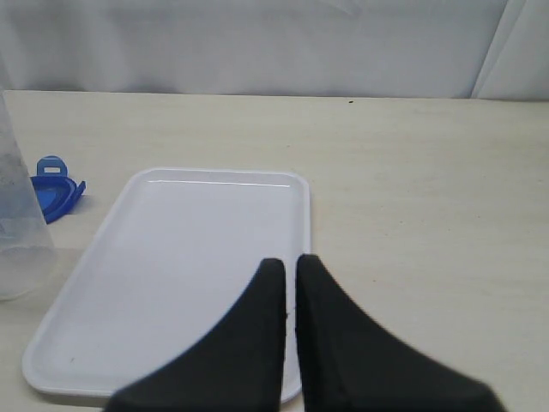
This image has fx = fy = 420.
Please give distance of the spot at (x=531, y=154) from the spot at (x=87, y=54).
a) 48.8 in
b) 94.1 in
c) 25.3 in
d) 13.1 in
c
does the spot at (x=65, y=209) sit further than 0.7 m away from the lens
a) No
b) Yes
a
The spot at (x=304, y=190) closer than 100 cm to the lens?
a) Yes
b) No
a
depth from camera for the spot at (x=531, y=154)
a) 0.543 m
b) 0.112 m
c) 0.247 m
a
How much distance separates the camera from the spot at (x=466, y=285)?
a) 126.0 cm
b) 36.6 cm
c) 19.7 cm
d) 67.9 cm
b
